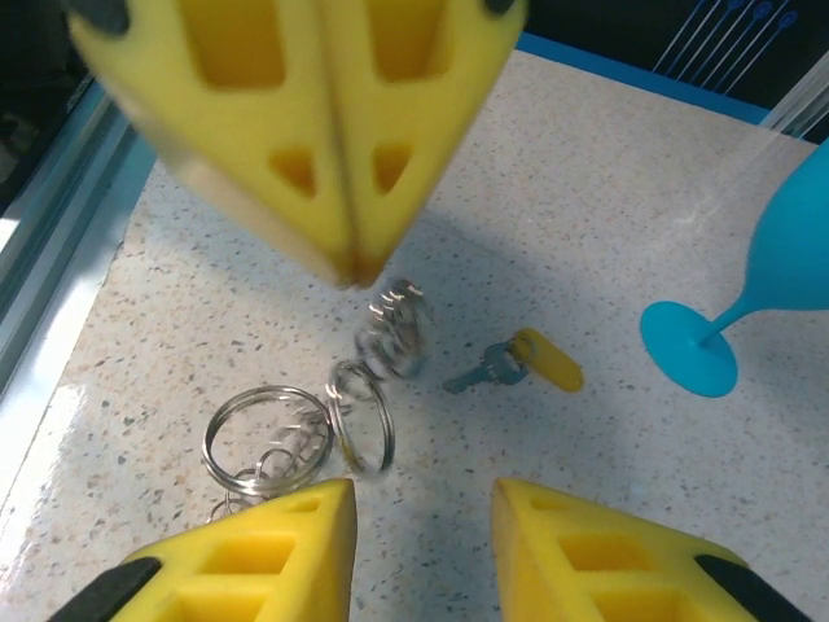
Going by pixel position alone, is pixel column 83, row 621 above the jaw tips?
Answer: No.
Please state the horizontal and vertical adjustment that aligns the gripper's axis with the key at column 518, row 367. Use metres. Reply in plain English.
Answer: The alignment correction needed for the key at column 518, row 367 in the gripper frame is 0.056 m right and 0.082 m down.
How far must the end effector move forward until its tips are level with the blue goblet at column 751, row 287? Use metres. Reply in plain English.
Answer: Along the gripper's pointing direction, the blue goblet at column 751, row 287 lies ahead of the fingertips by 0.196 m.
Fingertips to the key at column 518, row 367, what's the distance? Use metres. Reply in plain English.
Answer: The key at column 518, row 367 lies roughly 0.204 m from the fingertips.
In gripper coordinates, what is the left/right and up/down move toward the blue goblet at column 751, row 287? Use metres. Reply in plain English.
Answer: The sideways and vertical offset from the gripper's axis to the blue goblet at column 751, row 287 is 0.188 m right and 0.039 m down.
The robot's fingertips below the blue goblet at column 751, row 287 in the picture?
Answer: Yes.
